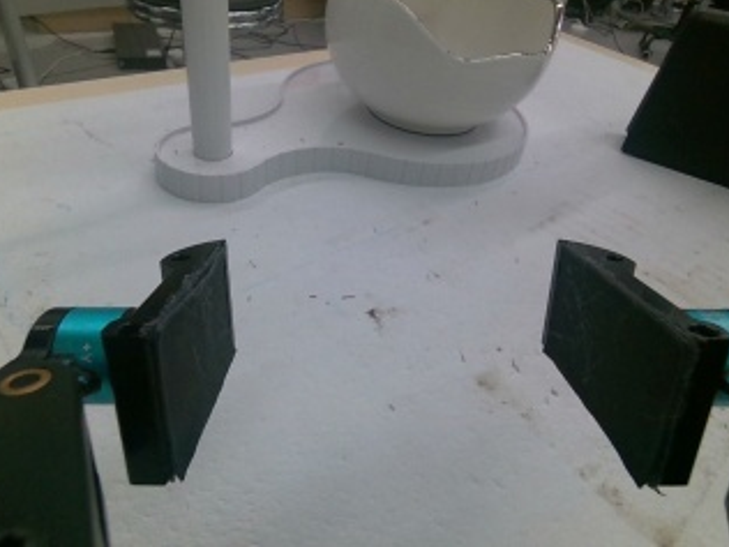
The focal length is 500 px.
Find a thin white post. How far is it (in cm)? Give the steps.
Pixel: (208, 33)
Endpoints: (187, 78), (228, 75)
Size in the image = √((228 − 187)² + (78 − 75)²) = 41 px
Real size ≈ 1.9 cm
Depth = focal length × real size / size in the image = 500 × 1.9 / 41 = 23.2 cm
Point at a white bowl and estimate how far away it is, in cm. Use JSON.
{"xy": [439, 54], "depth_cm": 25.3}
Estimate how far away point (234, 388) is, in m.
0.17
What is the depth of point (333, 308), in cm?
20.8
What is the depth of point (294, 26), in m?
2.55
